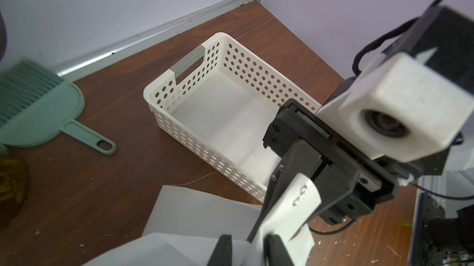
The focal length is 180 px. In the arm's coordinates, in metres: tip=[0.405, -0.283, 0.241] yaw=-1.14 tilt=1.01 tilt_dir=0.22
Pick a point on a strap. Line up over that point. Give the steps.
Strap: pixel (295, 198)
Where the gripper would land: (206, 242)
Offset right in the image ≈ 0.020 m
Offset up in the image ≈ 0.017 m
Image right, in the arm's axes = (cos(yaw), sin(yaw)) = (cos(-1.14), sin(-1.14)) = (0.418, -0.909)
Image up, in the arm's axes = (-sin(yaw), cos(yaw)) = (0.909, 0.418)
Move = offset right × image right + offset up × image up = 0.020 × (0.418, -0.909) + 0.017 × (0.909, 0.418) = (0.024, -0.011) m
New position = tip + move = (0.405, -0.283) + (0.024, -0.011) = (0.429, -0.294) m
Distance to move = √(0.024² + (-0.011)²) = 0.026 m
Lined up already (within 0.02 m)? 0.026 ≥ 0.02, so no
